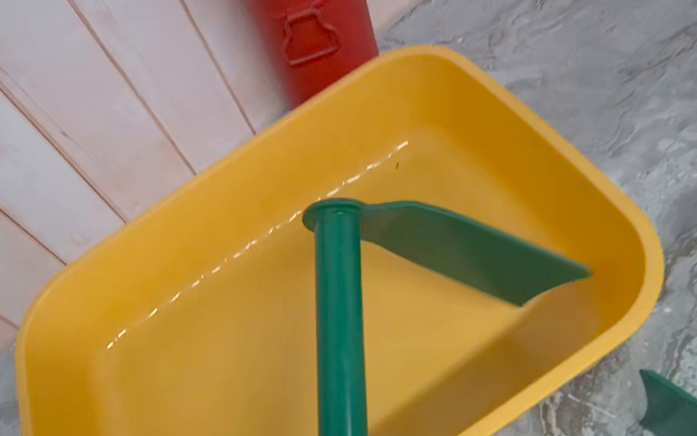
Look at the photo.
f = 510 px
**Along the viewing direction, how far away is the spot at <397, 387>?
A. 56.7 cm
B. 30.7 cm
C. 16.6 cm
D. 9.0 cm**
B

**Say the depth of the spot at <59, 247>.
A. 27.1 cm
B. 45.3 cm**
B

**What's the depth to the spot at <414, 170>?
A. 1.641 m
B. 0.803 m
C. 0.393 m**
C

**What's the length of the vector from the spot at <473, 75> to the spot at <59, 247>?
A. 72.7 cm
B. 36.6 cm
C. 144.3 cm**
B

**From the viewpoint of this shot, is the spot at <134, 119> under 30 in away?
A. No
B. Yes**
B

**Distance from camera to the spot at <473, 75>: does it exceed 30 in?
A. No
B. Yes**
A

